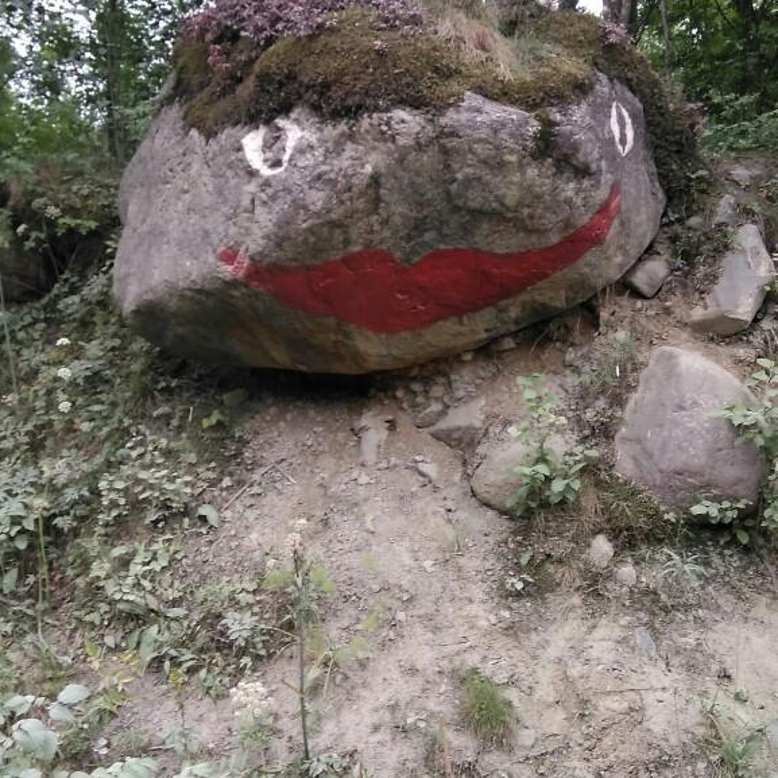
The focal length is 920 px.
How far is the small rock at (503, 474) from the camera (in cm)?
395.5
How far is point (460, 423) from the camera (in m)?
4.199
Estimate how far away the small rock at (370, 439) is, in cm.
430.1
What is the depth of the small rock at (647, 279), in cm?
453.1
